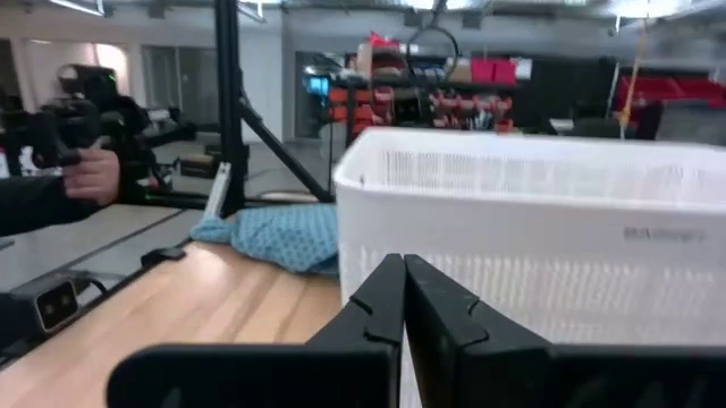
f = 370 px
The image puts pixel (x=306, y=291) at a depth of 0.5 m.
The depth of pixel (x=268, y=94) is 4.7 m.
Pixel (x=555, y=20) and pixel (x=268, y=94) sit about 3.4 m from each other.
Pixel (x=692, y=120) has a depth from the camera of 2.0 m.
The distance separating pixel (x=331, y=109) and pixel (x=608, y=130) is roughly 1.9 m.
